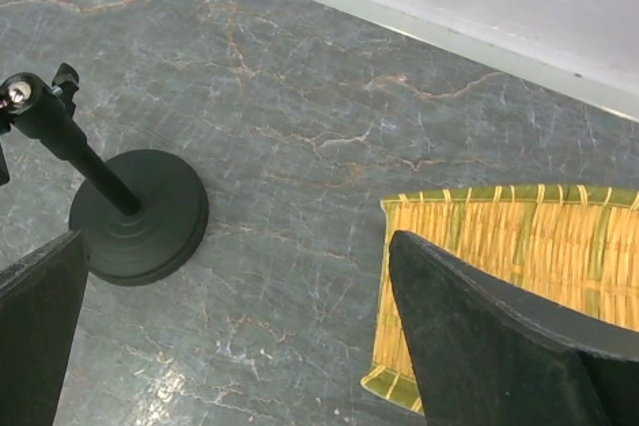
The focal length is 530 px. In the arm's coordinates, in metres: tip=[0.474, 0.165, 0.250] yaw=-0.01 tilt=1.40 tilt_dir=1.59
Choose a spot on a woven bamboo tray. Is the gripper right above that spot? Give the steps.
Woven bamboo tray: pixel (593, 249)
Spot straight below the gripper: (297, 381)
Offset right in the image: about 0.195 m
Offset up in the image: about 0.068 m
Image right, in the arm's axes = (cos(yaw), sin(yaw)) = (cos(-0.01), sin(-0.01)) = (1.000, -0.010)
Image up, in the arm's axes = (-sin(yaw), cos(yaw)) = (0.010, 1.000)
Move = offset right * image right + offset up * image up = 0.195 * (1.000, -0.010) + 0.068 * (0.010, 1.000) = (0.196, 0.066) m
Goal = tip + move = (0.474, 0.165) + (0.196, 0.066) = (0.670, 0.231) m
Distance to move = sqrt(0.196^2 + 0.066^2) = 0.207 m
Lined up (within 0.02 m)? 0.207 >= 0.02, so no
